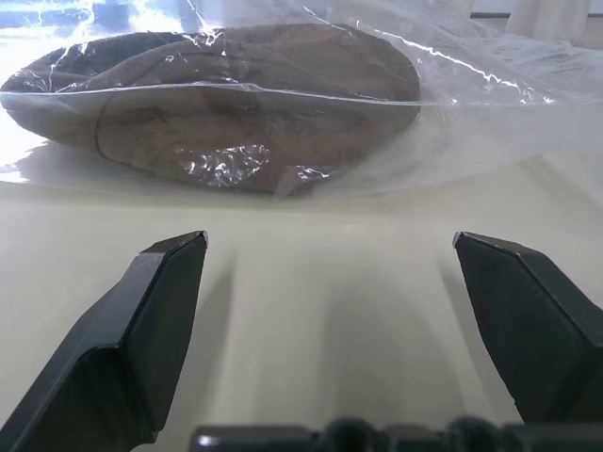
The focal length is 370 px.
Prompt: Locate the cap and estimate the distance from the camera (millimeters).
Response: column 236, row 112, 133 millimeters

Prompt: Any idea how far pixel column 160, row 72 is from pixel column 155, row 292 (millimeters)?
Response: The 3D distance between pixel column 160, row 72 and pixel column 155, row 292 comes to 95 millimeters.

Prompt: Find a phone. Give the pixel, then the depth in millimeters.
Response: I'd need a view that shows the phone, and this one doesn't.

